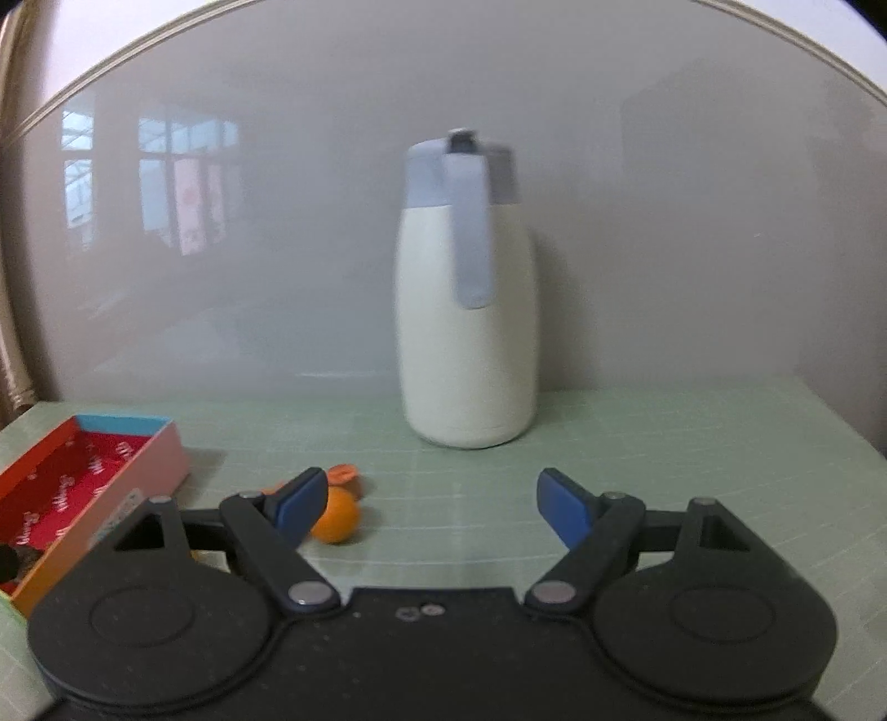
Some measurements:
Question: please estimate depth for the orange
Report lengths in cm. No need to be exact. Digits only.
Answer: 25

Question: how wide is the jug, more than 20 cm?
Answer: No.

